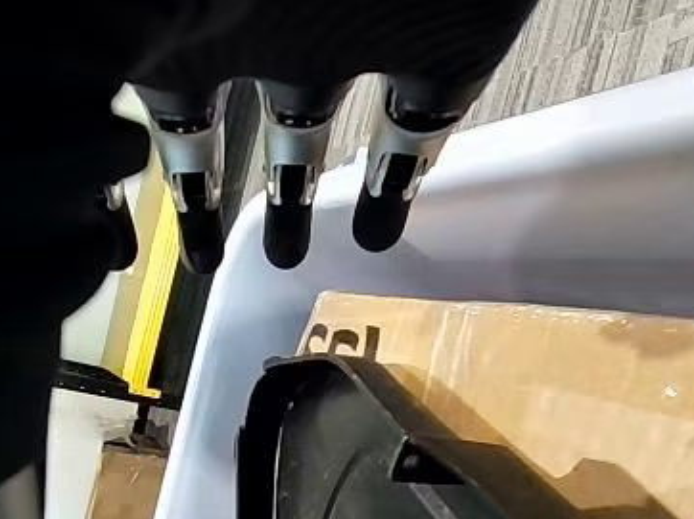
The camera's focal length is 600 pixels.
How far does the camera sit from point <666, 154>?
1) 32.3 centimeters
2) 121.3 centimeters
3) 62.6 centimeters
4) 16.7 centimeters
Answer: 4
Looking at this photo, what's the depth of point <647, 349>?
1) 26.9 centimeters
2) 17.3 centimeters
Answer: 2
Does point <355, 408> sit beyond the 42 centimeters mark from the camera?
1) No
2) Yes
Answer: 1
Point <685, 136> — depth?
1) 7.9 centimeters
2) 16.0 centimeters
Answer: 2
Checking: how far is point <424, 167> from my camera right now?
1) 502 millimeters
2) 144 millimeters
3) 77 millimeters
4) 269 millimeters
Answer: 2
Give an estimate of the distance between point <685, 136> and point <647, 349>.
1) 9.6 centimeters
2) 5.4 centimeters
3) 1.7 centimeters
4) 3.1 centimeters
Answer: 2
